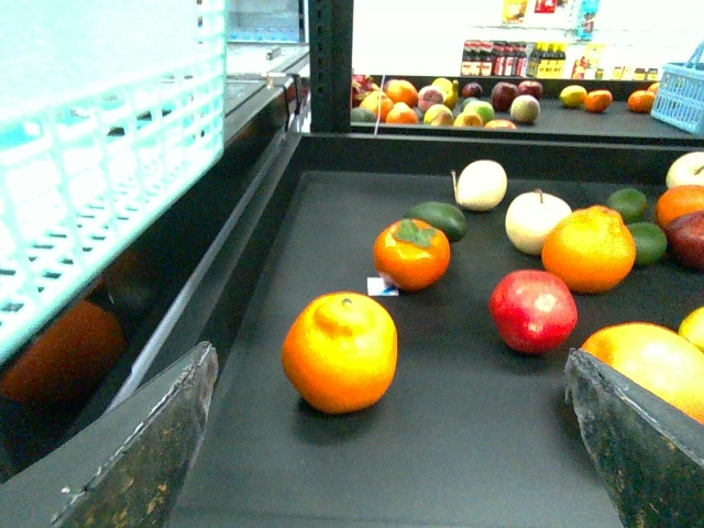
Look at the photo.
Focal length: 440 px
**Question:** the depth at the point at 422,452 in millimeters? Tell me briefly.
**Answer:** Looks like 364 mm.

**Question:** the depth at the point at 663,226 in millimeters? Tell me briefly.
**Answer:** Looks like 635 mm.

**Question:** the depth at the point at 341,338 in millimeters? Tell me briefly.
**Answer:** Looks like 357 mm.

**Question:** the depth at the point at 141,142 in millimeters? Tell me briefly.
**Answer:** Looks like 266 mm.

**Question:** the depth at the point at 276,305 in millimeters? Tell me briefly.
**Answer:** Looks like 532 mm.

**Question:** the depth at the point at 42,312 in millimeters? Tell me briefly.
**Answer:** Looks like 192 mm.

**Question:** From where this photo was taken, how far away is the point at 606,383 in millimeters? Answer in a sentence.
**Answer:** The camera is 86 mm from the point at 606,383.

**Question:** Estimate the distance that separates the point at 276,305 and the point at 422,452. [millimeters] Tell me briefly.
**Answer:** Roughly 251 mm.

